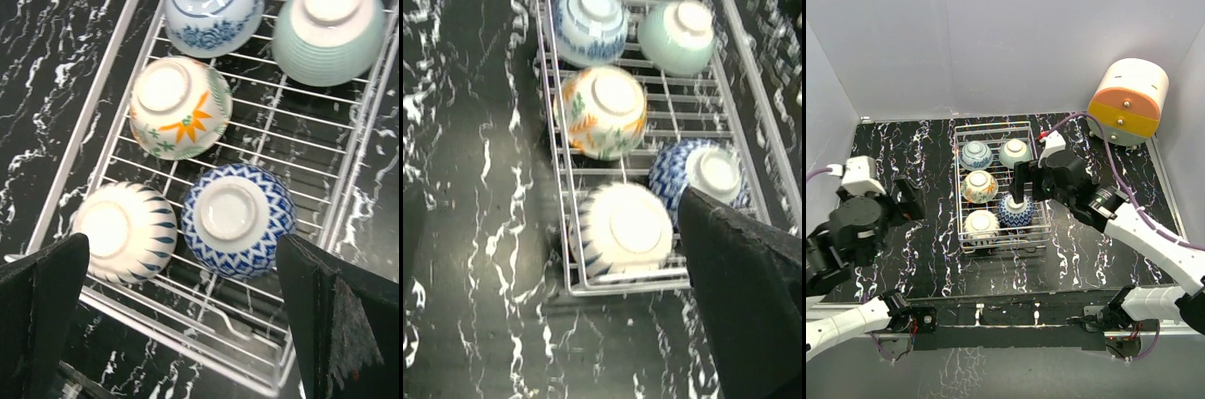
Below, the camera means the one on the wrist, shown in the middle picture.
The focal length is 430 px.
Check whether the cream bowl at x=622, y=230 sits less than 20 cm away from the jaw tips.
Answer: no
